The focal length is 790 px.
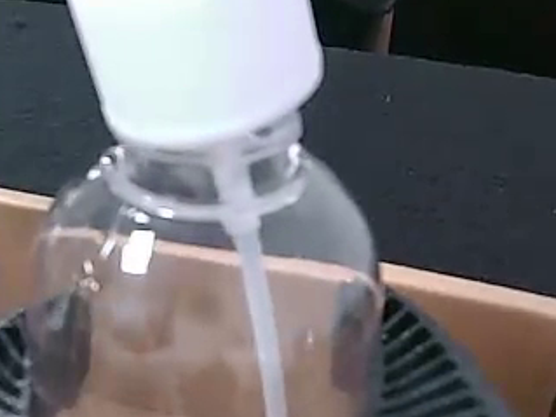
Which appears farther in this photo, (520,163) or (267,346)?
(520,163)

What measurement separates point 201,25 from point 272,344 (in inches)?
1.56

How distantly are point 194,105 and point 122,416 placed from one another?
0.041 meters

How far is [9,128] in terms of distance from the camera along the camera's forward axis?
0.253 m

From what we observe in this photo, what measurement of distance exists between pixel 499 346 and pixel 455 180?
98mm

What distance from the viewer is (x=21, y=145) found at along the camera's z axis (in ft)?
0.808

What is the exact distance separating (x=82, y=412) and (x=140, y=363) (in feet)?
0.036

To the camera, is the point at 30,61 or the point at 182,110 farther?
the point at 30,61

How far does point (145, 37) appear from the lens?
82 millimetres

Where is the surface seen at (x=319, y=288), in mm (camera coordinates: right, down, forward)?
(5, 10, 100)

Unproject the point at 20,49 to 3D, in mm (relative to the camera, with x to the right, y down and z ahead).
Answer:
(-99, -61, 292)

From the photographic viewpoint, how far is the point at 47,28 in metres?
0.306

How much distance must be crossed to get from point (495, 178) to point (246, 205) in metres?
0.161

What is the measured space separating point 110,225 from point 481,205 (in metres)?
0.156

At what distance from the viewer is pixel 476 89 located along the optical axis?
0.913 feet

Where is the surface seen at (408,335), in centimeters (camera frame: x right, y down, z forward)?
(1.7, 1.7, 10.9)

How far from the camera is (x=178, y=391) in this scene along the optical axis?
9.8 cm

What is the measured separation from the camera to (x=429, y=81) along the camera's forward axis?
0.283m

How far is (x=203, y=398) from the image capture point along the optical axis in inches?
3.88

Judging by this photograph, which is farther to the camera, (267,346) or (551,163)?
(551,163)

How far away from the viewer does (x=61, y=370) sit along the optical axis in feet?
0.327
